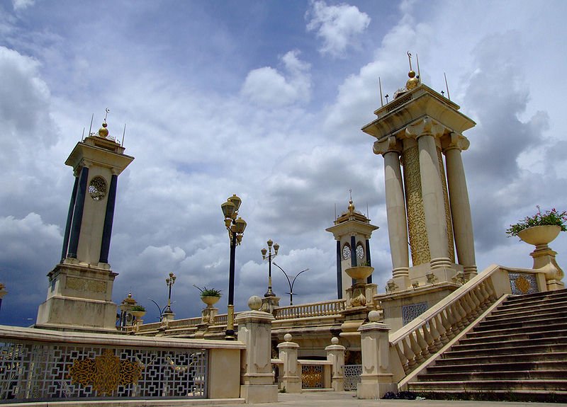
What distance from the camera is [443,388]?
375 inches

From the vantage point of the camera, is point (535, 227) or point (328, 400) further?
point (535, 227)

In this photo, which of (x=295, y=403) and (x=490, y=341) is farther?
(x=490, y=341)

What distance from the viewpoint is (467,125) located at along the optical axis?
66.3 feet

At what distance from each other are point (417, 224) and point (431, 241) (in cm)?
141

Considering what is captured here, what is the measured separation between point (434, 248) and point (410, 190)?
3.17 m

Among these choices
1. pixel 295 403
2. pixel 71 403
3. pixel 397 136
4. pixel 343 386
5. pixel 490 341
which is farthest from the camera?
pixel 397 136

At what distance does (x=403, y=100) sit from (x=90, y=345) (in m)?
16.6

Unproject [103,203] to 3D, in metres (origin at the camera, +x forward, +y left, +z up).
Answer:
(27.11, 11.04, 0.00)

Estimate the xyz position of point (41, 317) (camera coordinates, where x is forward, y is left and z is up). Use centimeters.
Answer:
(2333, 1280, -603)

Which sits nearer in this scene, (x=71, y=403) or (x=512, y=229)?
(x=71, y=403)

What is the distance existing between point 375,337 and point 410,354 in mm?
1370

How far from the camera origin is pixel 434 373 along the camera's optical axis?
10.5 meters

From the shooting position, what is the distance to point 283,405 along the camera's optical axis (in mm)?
8492

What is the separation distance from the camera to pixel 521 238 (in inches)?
676

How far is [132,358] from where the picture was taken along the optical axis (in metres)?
8.22

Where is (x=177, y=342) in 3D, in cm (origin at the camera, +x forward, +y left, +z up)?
(870, 209, -275)

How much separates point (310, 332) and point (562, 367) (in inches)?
533

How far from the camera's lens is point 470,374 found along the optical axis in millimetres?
9539

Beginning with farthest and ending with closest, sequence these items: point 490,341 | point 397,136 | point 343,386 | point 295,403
1. point 397,136
2. point 343,386
3. point 490,341
4. point 295,403

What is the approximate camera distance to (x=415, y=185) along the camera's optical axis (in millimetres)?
19031

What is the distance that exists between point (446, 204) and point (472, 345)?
8556 millimetres

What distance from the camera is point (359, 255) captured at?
1437 inches
